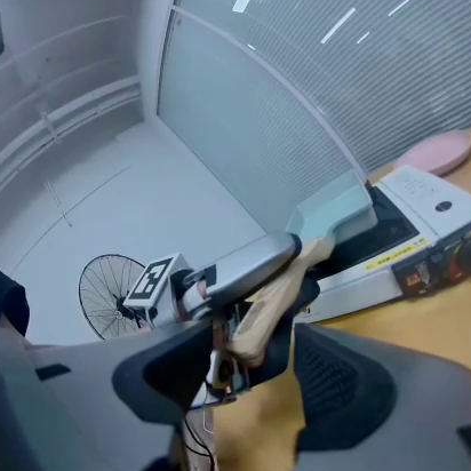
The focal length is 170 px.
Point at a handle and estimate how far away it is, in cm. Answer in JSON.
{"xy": [247, 345], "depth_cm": 9.5}
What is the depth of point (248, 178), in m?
1.363
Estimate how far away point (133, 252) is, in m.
1.325
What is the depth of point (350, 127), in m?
0.677
